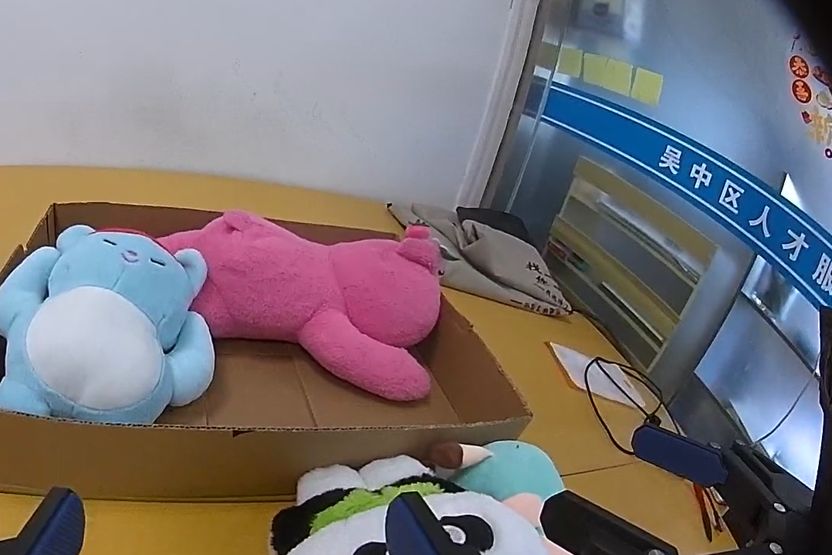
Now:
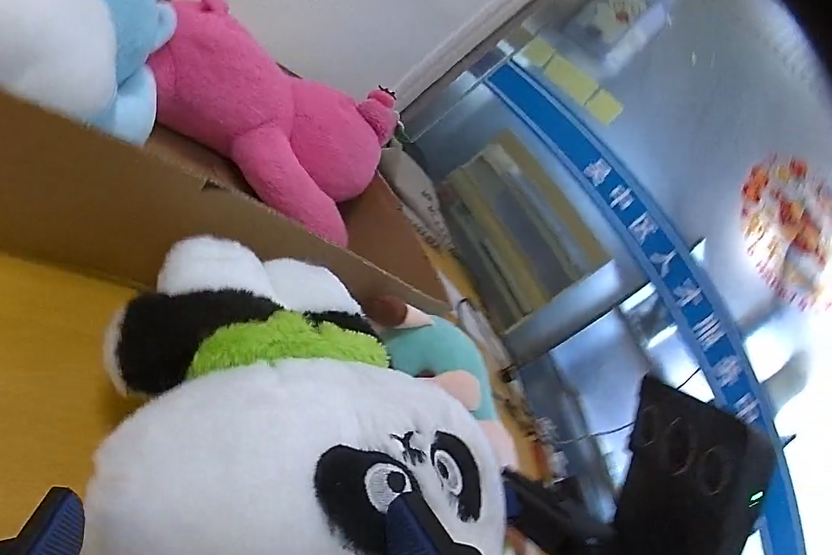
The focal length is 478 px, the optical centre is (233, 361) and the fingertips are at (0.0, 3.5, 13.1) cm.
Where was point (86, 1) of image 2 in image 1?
[110, 304]
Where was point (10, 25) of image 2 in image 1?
[61, 352]
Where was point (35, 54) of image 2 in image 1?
[86, 369]
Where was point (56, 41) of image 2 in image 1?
[96, 353]
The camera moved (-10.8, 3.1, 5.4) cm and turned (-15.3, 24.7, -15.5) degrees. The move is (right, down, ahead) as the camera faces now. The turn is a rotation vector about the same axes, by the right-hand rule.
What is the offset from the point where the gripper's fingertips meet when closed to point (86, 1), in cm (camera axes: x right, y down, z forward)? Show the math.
Same point in image 1: (110, 304)
Lens distortion: too large to triangulate
Estimated depth ≈ 18.2 cm
Right of the camera ≈ -7.4 cm
Down from the camera ≈ -18.2 cm
From the fingertips = (right, down, depth) - fingertips = (-7.4, -18.2, 18.2) - (0.0, 3.5, 13.1) = (-7.4, -21.7, 5.1) cm
Is that point where the fingertips would close? no
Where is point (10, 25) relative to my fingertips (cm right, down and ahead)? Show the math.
Same point in image 1: (61, 352)
Lens distortion: too large to triangulate
Estimated depth ≈ 15.9 cm
Right of the camera ≈ -10.1 cm
Down from the camera ≈ -15.3 cm
From the fingertips = (right, down, depth) - fingertips = (-10.1, -15.3, 15.9) - (0.0, 3.5, 13.1) = (-10.1, -18.8, 2.8) cm
Is that point where the fingertips would close? no
